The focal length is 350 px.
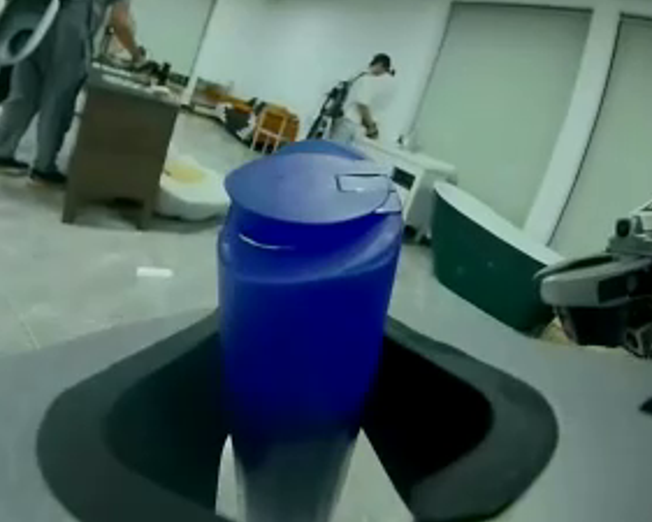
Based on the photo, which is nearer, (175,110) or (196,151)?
(175,110)

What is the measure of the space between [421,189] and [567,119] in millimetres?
1387

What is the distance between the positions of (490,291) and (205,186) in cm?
214.3

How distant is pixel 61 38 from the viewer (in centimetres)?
121.6

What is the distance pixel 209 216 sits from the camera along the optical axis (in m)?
2.328

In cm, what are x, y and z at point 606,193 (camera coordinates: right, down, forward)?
(228.2, -37.3, 251.4)

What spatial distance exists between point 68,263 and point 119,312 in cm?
36.2

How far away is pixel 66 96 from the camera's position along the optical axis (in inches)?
56.33

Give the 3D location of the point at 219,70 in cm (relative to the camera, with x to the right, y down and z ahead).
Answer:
(-177.2, -308.7, 505.3)

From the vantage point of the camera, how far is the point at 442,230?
273.7cm

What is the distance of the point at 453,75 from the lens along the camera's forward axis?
10.631 ft

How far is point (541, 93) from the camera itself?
8.865 ft

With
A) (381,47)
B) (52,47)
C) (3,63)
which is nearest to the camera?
(3,63)

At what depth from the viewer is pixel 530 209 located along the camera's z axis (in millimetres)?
3007

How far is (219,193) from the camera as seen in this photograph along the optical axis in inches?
86.78

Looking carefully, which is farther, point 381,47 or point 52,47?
point 381,47

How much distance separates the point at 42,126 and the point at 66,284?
38.78 inches
